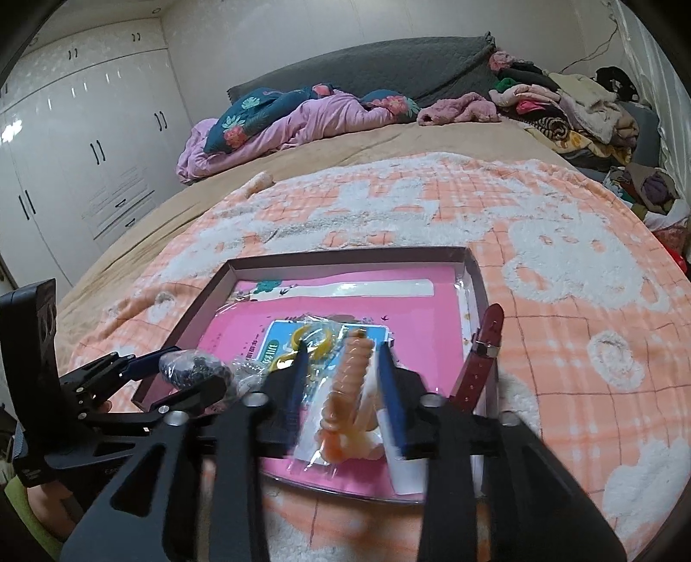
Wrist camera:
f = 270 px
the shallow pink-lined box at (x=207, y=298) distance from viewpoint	0.302 m
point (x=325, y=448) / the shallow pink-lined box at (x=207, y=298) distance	0.247 m
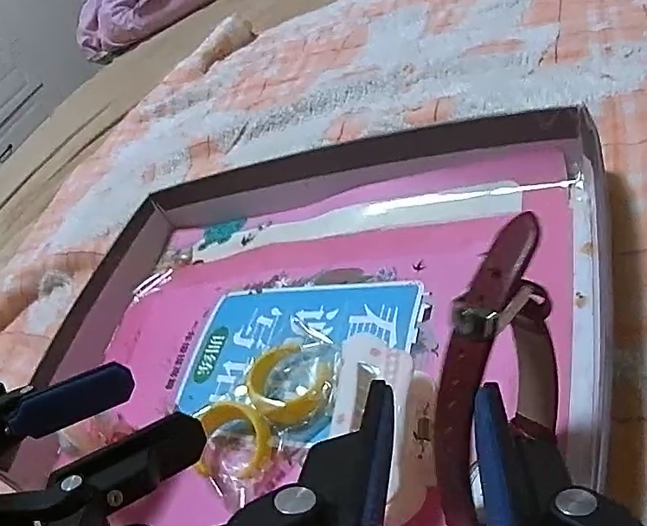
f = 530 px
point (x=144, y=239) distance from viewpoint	0.373 m
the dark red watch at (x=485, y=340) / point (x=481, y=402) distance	0.016 m
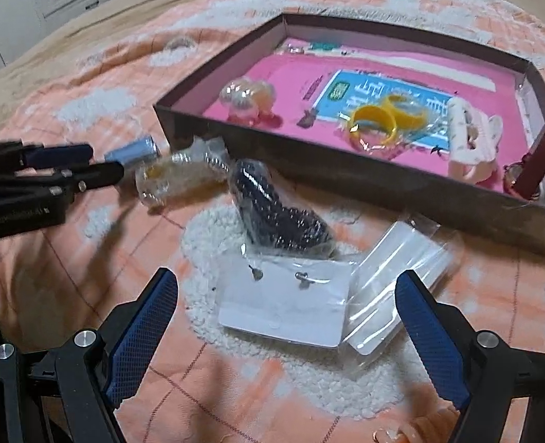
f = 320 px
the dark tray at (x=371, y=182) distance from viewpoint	0.172 m
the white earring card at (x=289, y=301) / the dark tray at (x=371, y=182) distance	0.081 m
